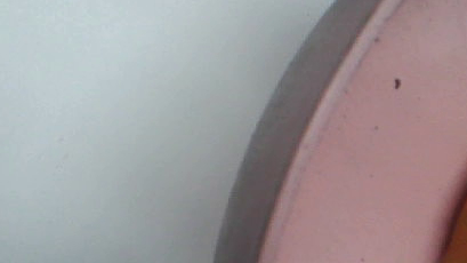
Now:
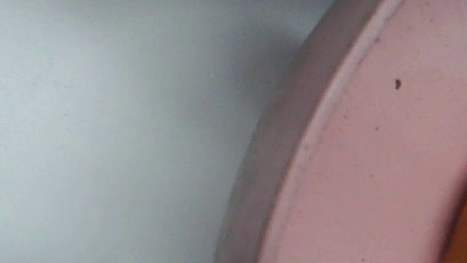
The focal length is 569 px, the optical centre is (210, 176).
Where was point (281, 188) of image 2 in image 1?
moved
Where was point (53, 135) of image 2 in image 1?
[292, 38]
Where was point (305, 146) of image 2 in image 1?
moved
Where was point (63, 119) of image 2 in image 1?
[301, 25]
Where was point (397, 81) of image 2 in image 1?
moved
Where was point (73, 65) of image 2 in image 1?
out of view
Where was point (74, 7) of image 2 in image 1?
out of view
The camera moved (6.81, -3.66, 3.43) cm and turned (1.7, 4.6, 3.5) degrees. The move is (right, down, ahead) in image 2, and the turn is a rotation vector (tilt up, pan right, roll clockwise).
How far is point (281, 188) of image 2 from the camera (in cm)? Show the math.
In image 1: it moved, so can't triangulate
Estimated depth ≈ 8.6 cm
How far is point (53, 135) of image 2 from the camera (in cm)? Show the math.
In image 1: (292, 38)
Lens distortion: small
With the camera's turn undone = (292, 38) rotated by (-1.7, -4.6, -3.5) degrees = (238, 53)
Disparity in x = 238 − 53 = 185 px
Pixels from centre = 238 − 210 = 28 px
Depth = (focal length × move right − pixels from centre × move ahead) / disparity = (569 × 6.81 − 28 × 3.43) / 185 = (3874.89 − 96.04) / 185 = 3778.85 / 185 = 20.4 cm
